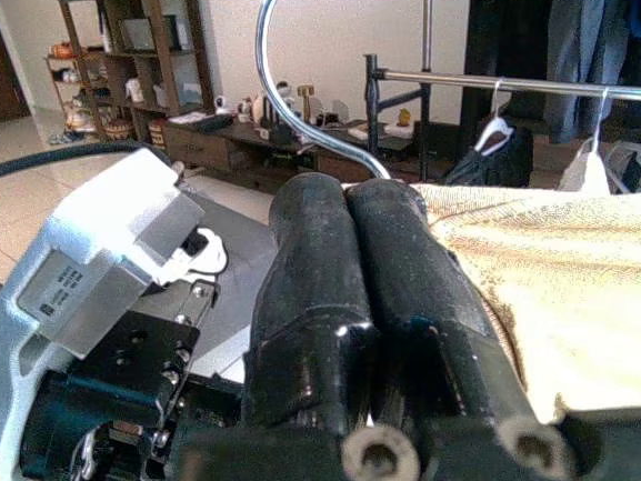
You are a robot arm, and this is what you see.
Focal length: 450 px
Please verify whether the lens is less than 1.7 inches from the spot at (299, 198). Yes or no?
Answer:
No
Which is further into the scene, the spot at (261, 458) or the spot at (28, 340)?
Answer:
The spot at (28, 340)
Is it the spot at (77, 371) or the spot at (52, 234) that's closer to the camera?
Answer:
The spot at (52, 234)
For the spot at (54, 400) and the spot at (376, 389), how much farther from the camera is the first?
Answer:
Approximately 2.3 inches
